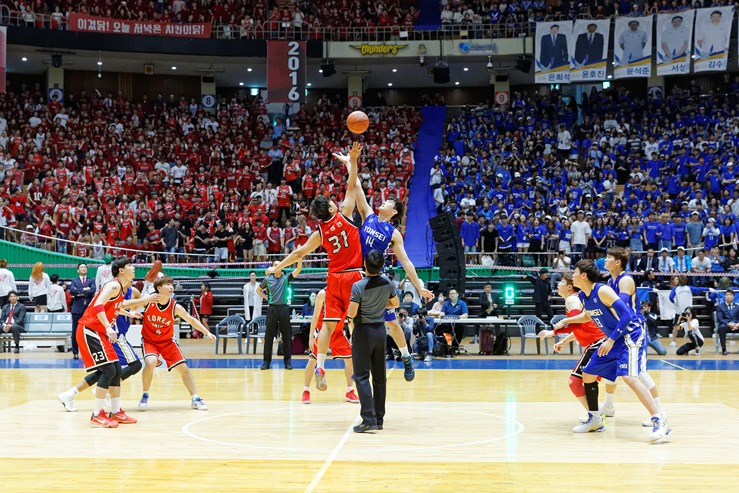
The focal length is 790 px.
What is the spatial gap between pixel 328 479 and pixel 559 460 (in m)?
2.17

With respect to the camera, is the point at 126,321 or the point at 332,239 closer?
the point at 332,239

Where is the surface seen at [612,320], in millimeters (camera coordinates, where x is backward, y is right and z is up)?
(-8194, 2516, -762)

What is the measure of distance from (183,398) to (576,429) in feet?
18.4

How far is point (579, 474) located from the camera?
261 inches

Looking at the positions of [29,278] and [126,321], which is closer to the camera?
[126,321]

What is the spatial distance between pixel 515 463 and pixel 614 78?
26.8 m

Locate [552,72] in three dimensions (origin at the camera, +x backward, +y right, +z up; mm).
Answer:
(-29973, 6968, 6599)

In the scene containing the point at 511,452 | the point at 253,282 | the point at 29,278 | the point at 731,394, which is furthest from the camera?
the point at 29,278

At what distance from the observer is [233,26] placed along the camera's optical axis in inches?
1291

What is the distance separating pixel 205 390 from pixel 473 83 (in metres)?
29.0

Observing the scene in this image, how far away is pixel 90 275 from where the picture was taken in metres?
23.8

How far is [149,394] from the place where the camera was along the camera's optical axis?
11681 millimetres

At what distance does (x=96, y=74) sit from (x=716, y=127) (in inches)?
1027

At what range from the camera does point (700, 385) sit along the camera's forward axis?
12.5m

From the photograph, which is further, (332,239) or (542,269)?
(542,269)

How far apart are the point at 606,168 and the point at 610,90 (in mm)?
7289

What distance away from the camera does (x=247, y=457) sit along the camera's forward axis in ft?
24.0

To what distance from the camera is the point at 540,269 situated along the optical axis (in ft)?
70.8

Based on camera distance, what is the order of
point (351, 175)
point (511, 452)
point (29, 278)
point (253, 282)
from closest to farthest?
point (511, 452) < point (351, 175) < point (253, 282) < point (29, 278)

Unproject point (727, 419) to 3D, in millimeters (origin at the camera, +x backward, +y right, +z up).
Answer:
(-9299, 4203, -2032)

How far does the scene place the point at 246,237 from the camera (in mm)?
25286

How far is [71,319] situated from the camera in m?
19.0
